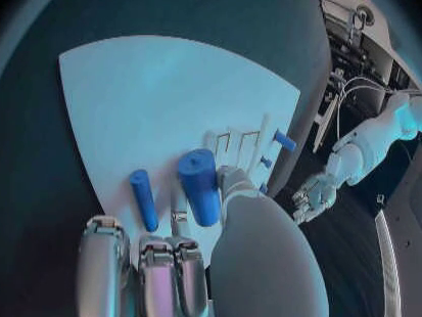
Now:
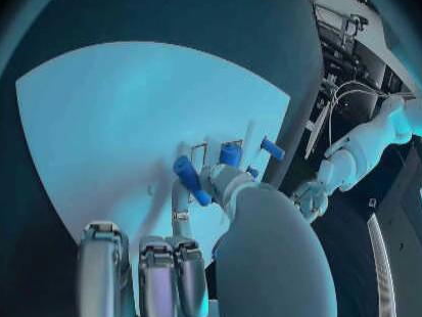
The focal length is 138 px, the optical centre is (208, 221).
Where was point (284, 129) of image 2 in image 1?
[294, 122]
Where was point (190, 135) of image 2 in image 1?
[214, 125]
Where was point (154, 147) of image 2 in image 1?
[184, 135]
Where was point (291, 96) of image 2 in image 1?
[301, 91]
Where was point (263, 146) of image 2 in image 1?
[275, 138]
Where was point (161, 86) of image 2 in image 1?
[193, 80]
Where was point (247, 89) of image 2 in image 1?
[263, 85]
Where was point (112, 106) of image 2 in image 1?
[152, 94]
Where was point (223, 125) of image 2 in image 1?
[241, 117]
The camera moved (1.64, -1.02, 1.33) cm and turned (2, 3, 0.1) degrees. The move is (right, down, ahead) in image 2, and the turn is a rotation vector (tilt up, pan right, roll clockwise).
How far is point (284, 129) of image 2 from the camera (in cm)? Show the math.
Match in image 1: (294, 122)
Lens distortion: too large to triangulate
Depth: about 30.7 cm
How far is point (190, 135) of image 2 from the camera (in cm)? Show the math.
Match in image 1: (214, 125)
Lens distortion: too large to triangulate
Depth: about 12.0 cm
